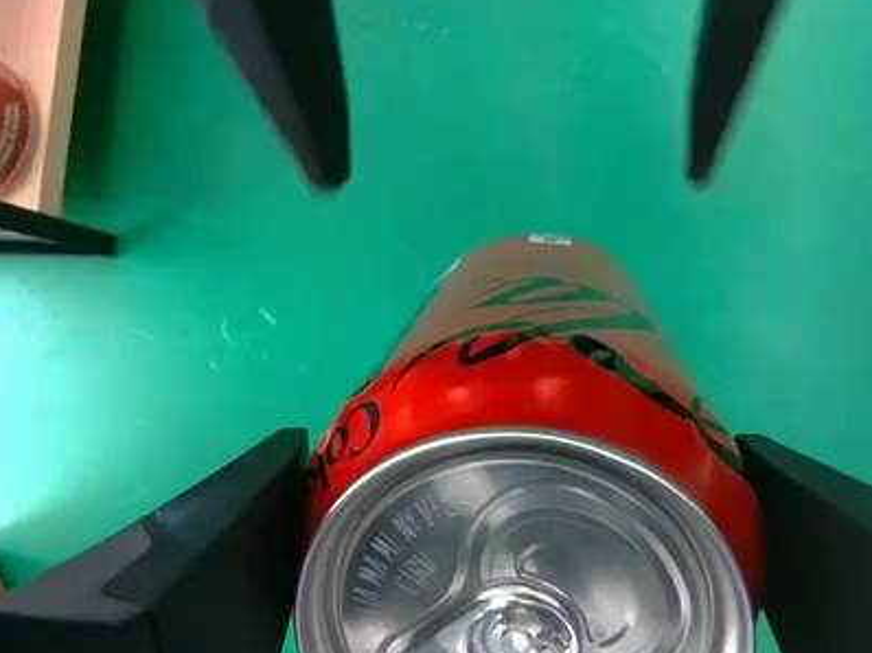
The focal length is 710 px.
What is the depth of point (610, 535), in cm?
7.5
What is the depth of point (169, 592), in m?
0.061
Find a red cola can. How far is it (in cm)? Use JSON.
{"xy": [531, 577], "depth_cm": 7.8}
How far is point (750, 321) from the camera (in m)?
0.254
